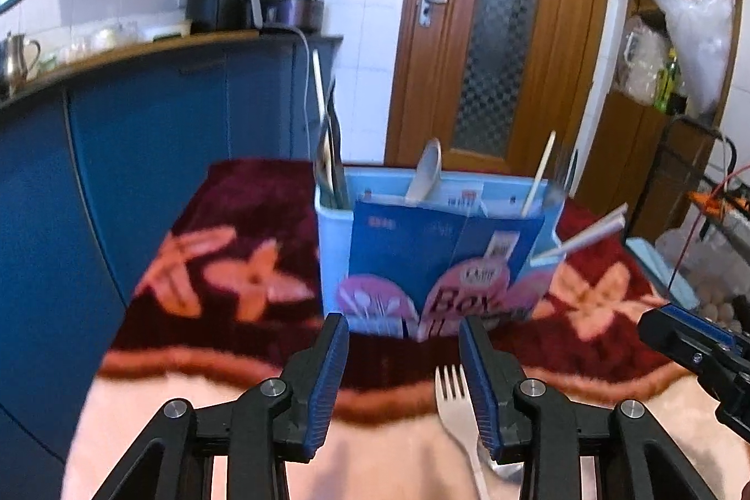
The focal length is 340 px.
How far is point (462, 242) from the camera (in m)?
0.206
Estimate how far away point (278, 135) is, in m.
1.094
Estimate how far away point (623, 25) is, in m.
0.994
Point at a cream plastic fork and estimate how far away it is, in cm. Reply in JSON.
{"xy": [452, 398], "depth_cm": 20.8}
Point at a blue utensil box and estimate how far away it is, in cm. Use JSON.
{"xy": [394, 291], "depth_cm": 21.7}
